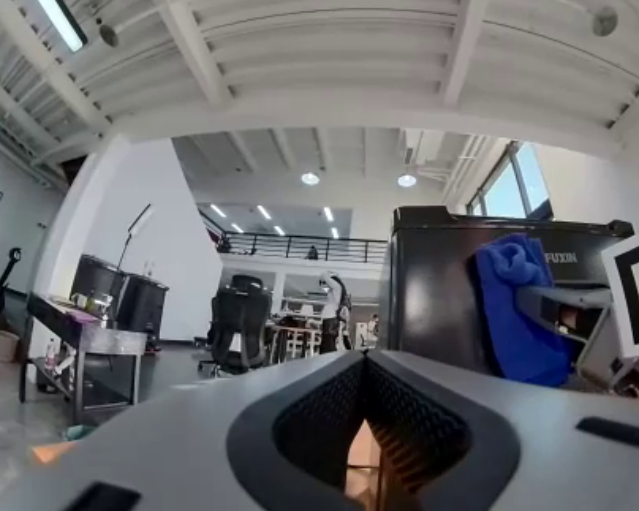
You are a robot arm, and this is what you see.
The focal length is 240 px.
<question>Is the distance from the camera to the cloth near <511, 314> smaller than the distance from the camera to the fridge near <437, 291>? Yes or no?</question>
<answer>Yes.</answer>
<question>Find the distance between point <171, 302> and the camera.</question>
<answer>410 cm.</answer>
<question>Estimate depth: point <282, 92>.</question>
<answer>181 cm.</answer>
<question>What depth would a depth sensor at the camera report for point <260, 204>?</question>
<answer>589 cm.</answer>
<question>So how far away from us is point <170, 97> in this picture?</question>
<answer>197 cm.</answer>
